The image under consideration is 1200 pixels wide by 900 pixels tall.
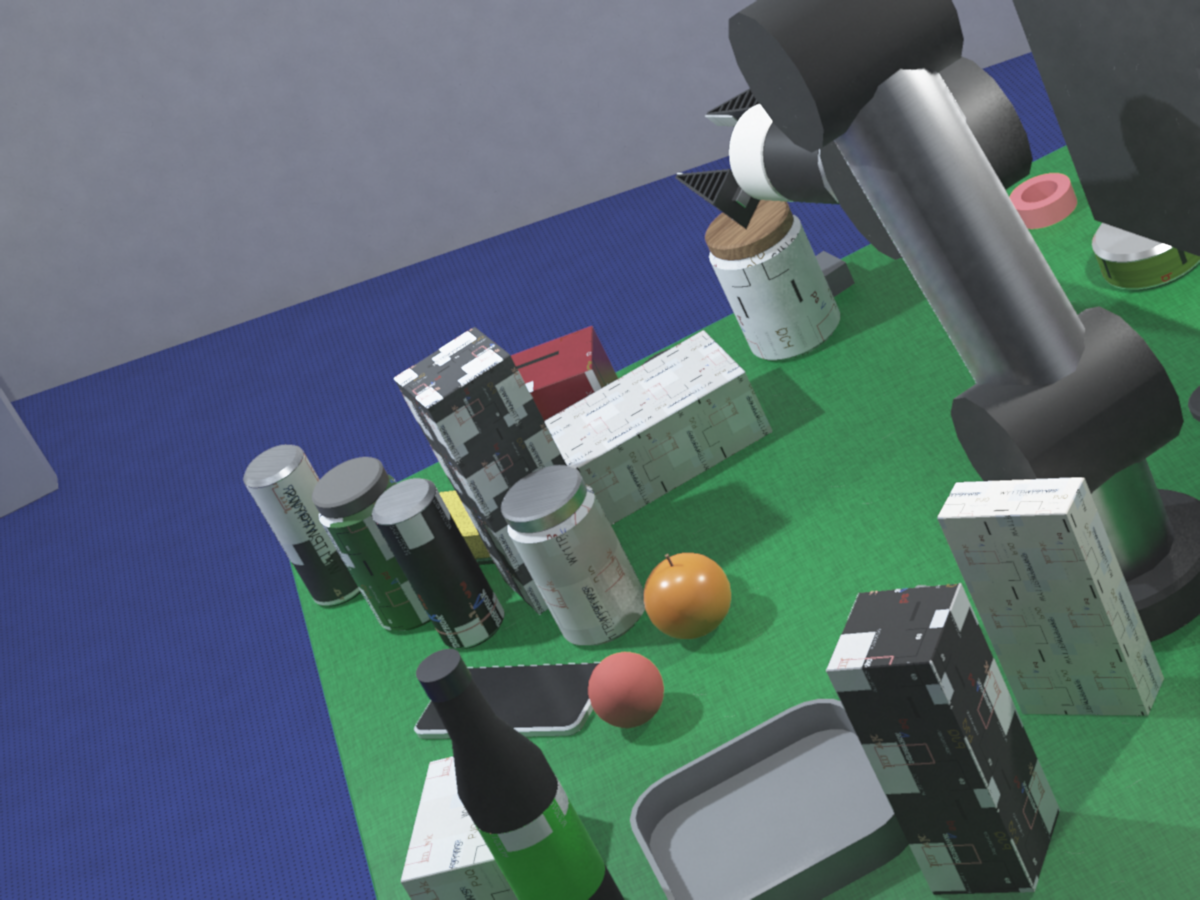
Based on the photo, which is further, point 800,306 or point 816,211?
point 816,211

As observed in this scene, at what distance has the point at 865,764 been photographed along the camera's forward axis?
1.83m

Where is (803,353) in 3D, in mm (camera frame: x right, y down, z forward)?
(167, -79, 2283)

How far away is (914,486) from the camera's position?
207.0cm

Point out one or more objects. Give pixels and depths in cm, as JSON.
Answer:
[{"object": "tray", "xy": [770, 813], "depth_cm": 182.9}, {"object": "can", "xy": [299, 522], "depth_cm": 222.2}]

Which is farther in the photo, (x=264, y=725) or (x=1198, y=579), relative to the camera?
(x=264, y=725)

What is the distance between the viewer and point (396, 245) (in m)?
4.93

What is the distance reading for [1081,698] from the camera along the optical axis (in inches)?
69.89

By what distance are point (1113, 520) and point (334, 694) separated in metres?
0.67

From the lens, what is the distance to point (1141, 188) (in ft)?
6.65

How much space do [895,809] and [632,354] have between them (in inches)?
107.04

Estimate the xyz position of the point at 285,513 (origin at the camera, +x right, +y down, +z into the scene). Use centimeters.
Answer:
(-25.1, 5.1, 221.7)

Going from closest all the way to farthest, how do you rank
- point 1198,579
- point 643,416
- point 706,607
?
1. point 1198,579
2. point 706,607
3. point 643,416

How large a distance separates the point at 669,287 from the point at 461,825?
2.70 m

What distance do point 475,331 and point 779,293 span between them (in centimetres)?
28.5

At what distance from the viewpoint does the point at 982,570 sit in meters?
1.74

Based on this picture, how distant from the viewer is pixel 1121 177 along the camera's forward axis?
6.702 feet

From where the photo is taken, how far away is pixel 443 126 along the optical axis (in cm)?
479.1
